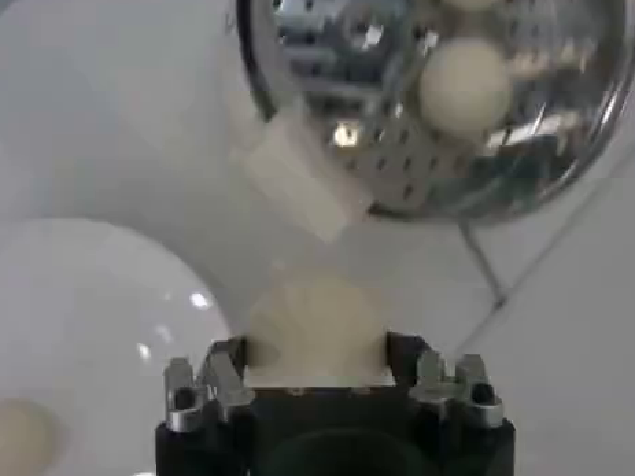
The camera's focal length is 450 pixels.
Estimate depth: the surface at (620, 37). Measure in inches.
The distance from the camera to the surface at (620, 37) is 12.9in.
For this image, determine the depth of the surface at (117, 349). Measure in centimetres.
From the lens, the surface at (117, 349) is about 42.4cm away.
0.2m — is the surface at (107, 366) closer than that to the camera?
No
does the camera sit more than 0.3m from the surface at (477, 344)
Yes
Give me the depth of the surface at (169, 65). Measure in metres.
From the viewpoint of this photo, the surface at (169, 65) is 0.433m away.
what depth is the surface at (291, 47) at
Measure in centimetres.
Looking through the camera, the surface at (291, 47) is about 32.1cm away.
